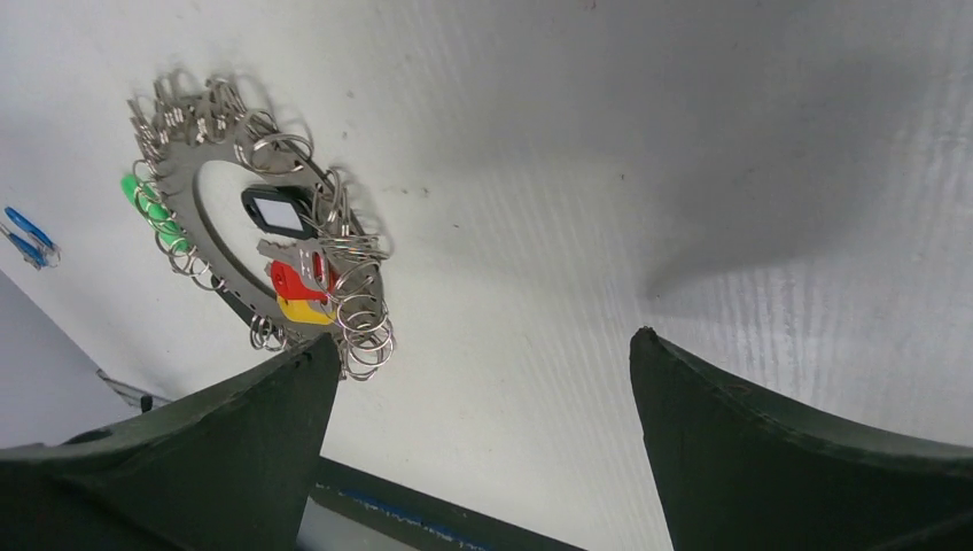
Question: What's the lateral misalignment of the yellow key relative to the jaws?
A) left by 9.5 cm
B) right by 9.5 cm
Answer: A

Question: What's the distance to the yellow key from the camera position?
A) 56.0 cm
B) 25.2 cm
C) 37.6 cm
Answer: B

